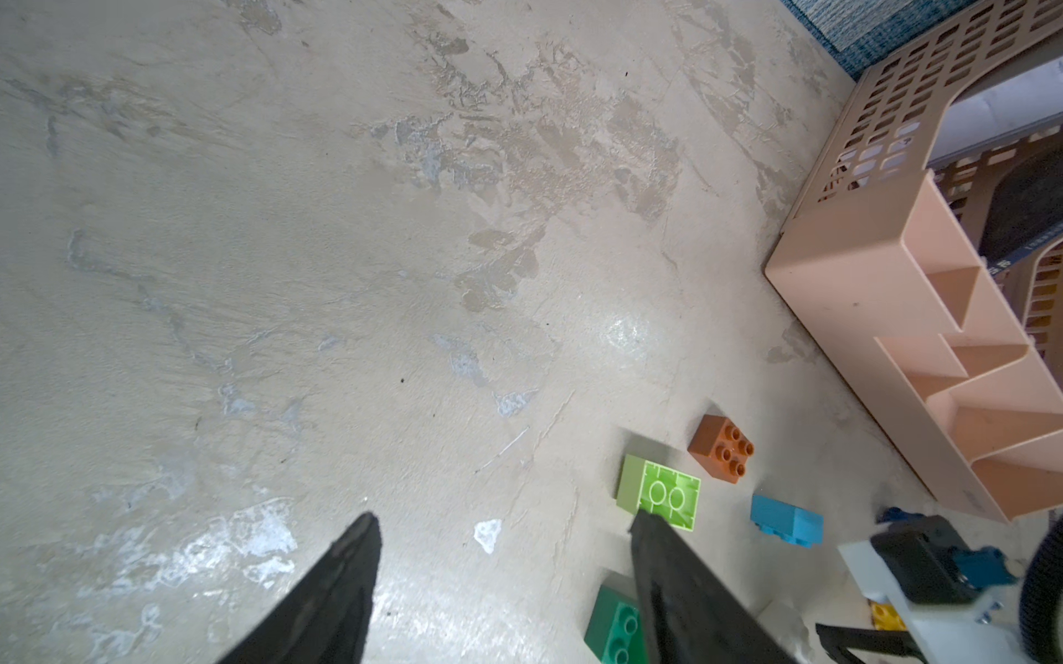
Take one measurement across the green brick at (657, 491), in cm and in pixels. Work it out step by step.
Actual size ≈ 5.2 cm
Opposite edges: (620, 480), (696, 504)
Apparent size = √((696 - 620)² + (504 - 480)²) = 80 px
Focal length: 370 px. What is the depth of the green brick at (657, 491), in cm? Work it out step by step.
Depth = focal length × actual size / apparent size = 370 × 5.2 / 80 = 24.1 cm
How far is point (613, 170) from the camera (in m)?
0.268
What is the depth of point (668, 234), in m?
0.281
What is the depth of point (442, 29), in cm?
23.0
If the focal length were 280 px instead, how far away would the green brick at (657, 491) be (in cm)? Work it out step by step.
Depth = focal length × actual size / apparent size = 280 × 5.2 / 80 = 18.2 cm
